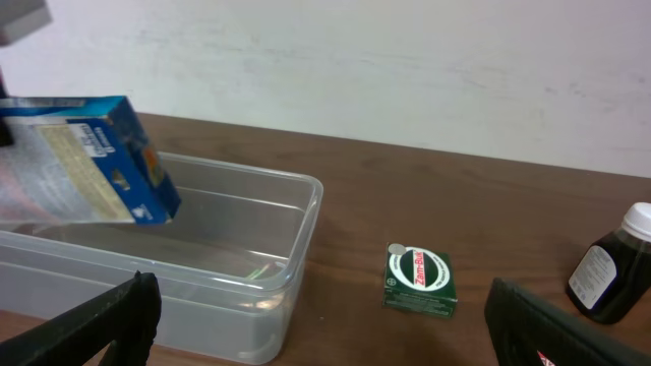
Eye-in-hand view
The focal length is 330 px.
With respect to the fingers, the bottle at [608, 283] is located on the right.
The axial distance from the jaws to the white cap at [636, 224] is 0.158 m.
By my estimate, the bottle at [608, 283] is 0.283 m from the camera.
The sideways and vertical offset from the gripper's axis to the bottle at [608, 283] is 0.247 m to the right and 0.127 m down.
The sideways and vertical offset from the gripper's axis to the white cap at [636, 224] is 0.254 m to the right and 0.071 m down.
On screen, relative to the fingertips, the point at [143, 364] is lower.
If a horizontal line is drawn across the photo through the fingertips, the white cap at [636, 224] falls above it.
